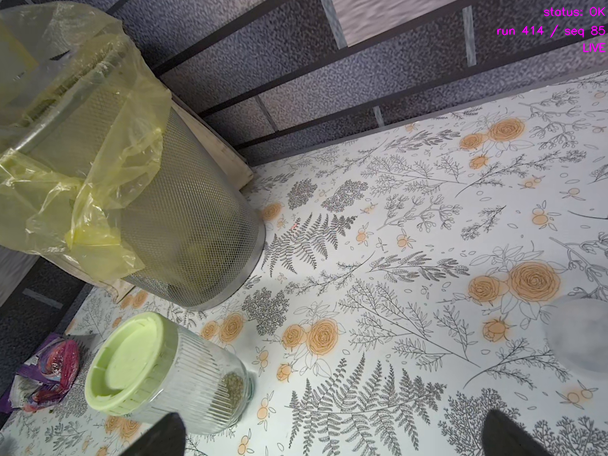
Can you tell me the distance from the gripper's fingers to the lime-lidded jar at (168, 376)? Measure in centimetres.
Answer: about 20.6 cm
